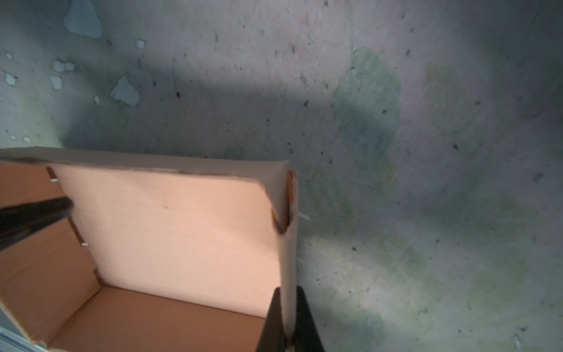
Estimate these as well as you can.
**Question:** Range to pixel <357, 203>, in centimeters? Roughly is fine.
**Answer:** about 11 cm

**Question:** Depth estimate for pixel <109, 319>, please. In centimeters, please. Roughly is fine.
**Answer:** about 13 cm

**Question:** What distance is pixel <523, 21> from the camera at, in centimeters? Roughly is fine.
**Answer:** about 8 cm

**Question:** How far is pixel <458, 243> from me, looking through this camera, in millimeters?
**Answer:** about 110 mm

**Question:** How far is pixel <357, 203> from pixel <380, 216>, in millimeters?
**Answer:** about 15 mm

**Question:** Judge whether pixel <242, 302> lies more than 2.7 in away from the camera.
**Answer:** yep

